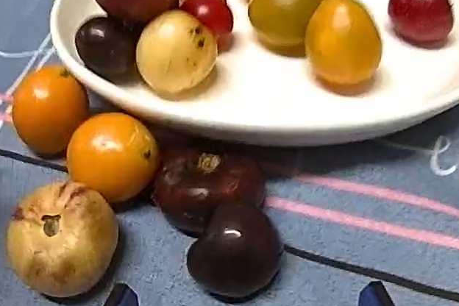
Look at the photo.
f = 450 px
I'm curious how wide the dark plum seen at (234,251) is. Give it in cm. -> Maybe 2.6 cm.
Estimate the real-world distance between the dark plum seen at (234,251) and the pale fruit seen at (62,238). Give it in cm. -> About 5.6 cm apart.
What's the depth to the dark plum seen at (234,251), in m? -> I'd estimate 0.135 m.
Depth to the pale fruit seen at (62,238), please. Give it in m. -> 0.136 m or so.
